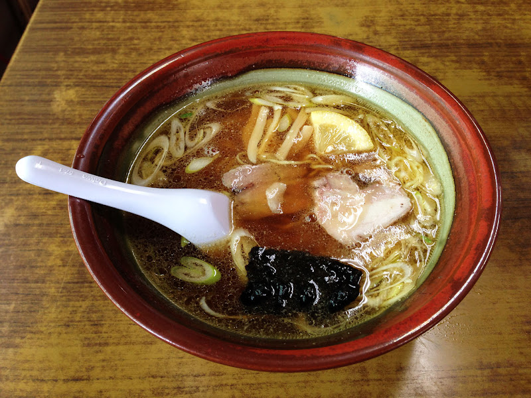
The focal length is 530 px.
the white plastic spoon vs the lemon wedge, which is further away
Return JSON.
=> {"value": "lemon wedge"}
What width must the gripper clear to close on the sliced green onion at x=196, y=271 (millimeters)? No need to be exact. Return JSON.
=> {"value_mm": 13}
What's the camera depth reading for the chashu pork slice at x=357, y=207 (millimeters)? No need to be exact. Return JSON.
=> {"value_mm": 292}
How far away does the sliced green onion at x=196, y=271 sit from the point where this was shot (millimeters)? No need to be exact. Return JSON.
=> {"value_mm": 276}
If I drew a straight line from the sliced green onion at x=196, y=271 to the white plastic spoon at x=137, y=199, how long would it be (millimeters)? No need to be exact. Return JSON.
=> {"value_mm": 48}
